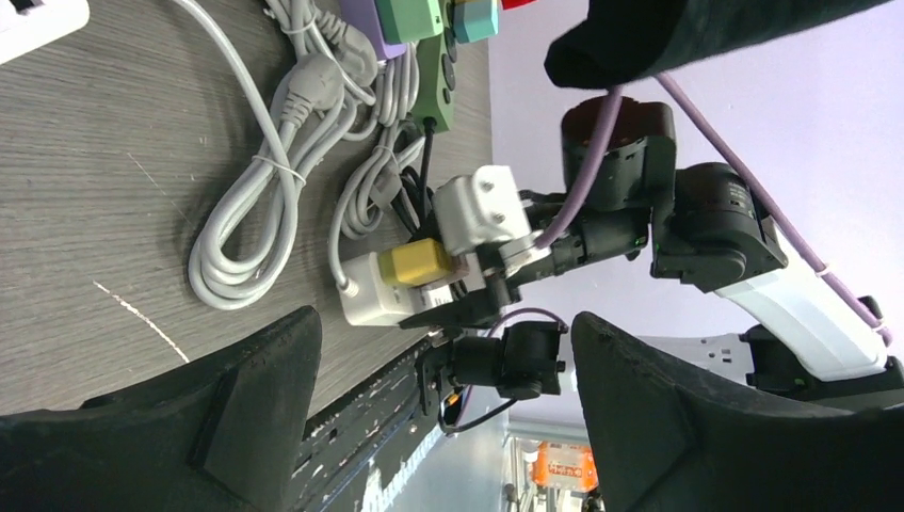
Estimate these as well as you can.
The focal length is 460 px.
Looking at this frame, should the TCP go left to align with the white power strip at (48, 21)?
Answer: yes
Check the distance from my fingertips to the yellow plug. Answer in a sentence.
Answer: The yellow plug is located 0.192 metres from the end effector's fingertips.
If I'm looking through this camera, how far away is the white power strip at (48, 21)? Answer in a sentence.
Answer: The estimated depth of the white power strip at (48, 21) from the camera is 0.159 metres.
